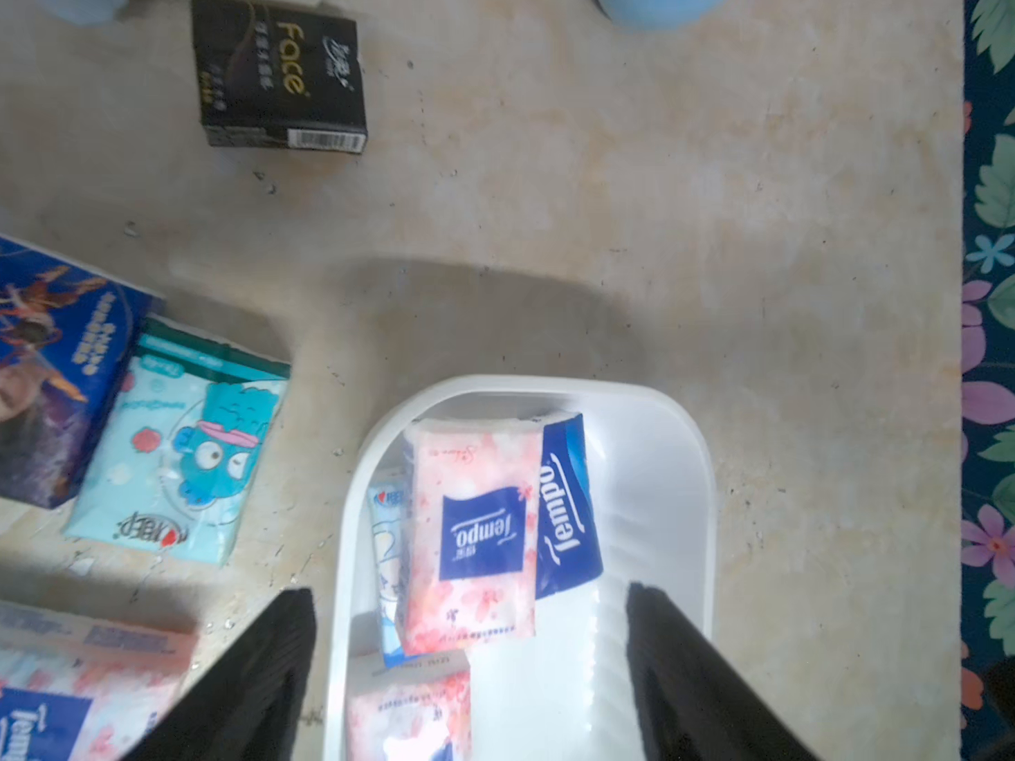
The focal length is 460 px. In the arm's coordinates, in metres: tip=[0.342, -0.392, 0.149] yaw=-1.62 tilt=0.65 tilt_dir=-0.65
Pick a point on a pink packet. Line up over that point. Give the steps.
Pink packet: at (468, 528)
Where the gripper would land: (403, 517)
Offset right in the image ≈ 0.023 m
Offset up in the image ≈ -0.006 m
Image right, in the arm's axes = (cos(yaw), sin(yaw)) = (cos(-1.62), sin(-1.62)) = (-0.049, -0.999)
Image up, in the arm's axes = (-sin(yaw), cos(yaw)) = (0.999, -0.049)
Move = offset right · image right + offset up · image up = 0.023 · (-0.049, -0.999) + (-0.006) · (0.999, -0.049) = (-0.007, -0.023) m
New position = tip + move = (0.342, -0.392) + (-0.007, -0.023) = (0.335, -0.415) m
Distance to move = √((-0.007)² + (-0.023)²) = 0.024 m
Lined up already (within 0.02 m)? 0.024 ≥ 0.02, so no
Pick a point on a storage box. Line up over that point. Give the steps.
Storage box: at (694, 447)
Where the gripper would land: (403, 517)
Offset right in the image ≈ 0.129 m
Offset up in the image ≈ 0.013 m
Image right, in the arm's axes = (cos(yaw), sin(yaw)) = (cos(-1.62), sin(-1.62)) = (-0.049, -0.999)
Image up, in the arm's axes = (-sin(yaw), cos(yaw)) = (0.999, -0.049)
Move = offset right · image right + offset up · image up = 0.129 · (-0.049, -0.999) + 0.013 · (0.999, -0.049) = (0.007, -0.130) m
New position = tip + move = (0.342, -0.392) + (0.007, -0.130) = (0.349, -0.522) m
Distance to move = √(0.007² + (-0.130)²) = 0.130 m
Lined up already (within 0.02 m)? 0.130 ≥ 0.02, so no
